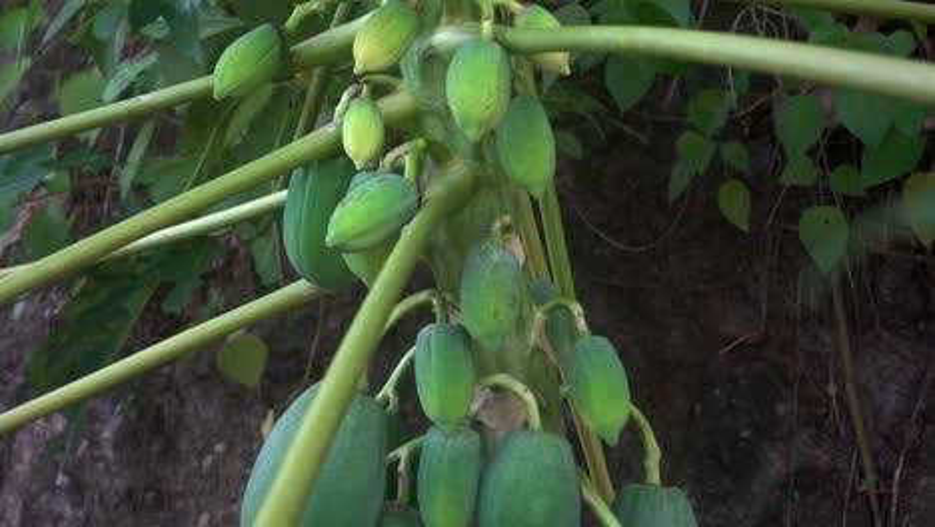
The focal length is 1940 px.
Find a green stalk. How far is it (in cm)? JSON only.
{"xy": [648, 448], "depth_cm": 207.2}
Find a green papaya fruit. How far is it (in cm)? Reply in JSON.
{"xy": [314, 222], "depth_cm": 206.8}
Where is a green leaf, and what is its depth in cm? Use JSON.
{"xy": [824, 236], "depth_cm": 320.4}
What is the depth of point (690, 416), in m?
3.66
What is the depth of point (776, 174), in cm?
364.7
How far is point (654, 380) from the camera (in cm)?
370.4
